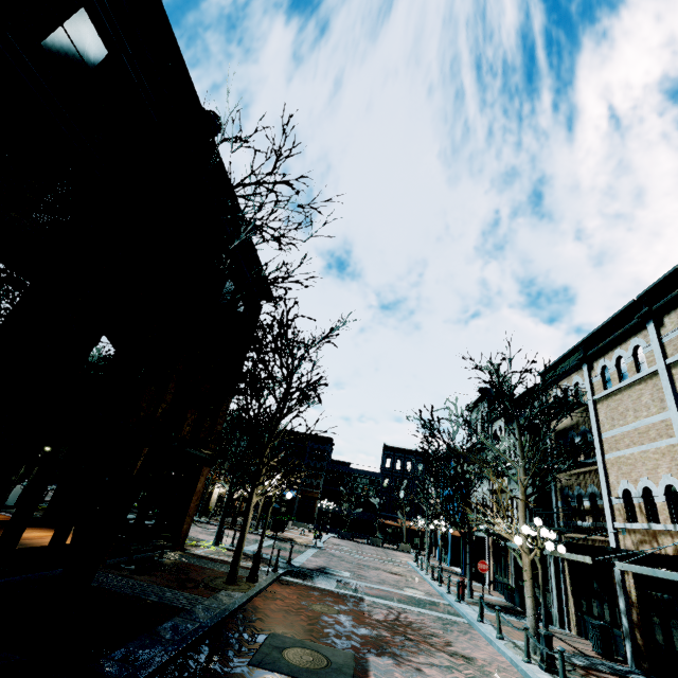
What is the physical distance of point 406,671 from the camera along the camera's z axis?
7.70m

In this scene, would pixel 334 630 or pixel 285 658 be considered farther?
pixel 334 630

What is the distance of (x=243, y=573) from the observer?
13.1 m

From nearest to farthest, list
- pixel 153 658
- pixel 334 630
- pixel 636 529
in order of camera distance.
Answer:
pixel 153 658 < pixel 334 630 < pixel 636 529

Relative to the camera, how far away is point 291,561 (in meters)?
18.6

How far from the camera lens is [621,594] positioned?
11922mm

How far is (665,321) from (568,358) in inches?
234

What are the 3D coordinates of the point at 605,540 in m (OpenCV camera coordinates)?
(10.41, 7.89, 13.25)

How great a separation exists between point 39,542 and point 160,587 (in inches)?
213

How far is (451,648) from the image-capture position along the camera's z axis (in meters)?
9.80

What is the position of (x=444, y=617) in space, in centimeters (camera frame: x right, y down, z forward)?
(413, 1089, 1328)

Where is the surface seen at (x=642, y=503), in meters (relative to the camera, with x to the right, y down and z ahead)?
(10.52, 5.71, 11.75)

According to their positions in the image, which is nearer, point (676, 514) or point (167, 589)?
point (167, 589)

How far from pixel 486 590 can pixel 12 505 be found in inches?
1062

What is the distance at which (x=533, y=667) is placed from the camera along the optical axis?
912 cm

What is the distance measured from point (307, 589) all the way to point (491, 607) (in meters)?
9.78

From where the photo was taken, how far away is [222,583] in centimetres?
1116

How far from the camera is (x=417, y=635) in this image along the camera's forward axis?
10430 mm

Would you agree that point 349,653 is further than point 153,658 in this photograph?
Yes

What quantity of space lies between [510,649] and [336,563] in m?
13.4

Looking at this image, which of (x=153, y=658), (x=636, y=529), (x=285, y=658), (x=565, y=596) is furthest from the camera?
(x=565, y=596)

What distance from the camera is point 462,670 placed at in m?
8.41

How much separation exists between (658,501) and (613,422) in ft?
10.8
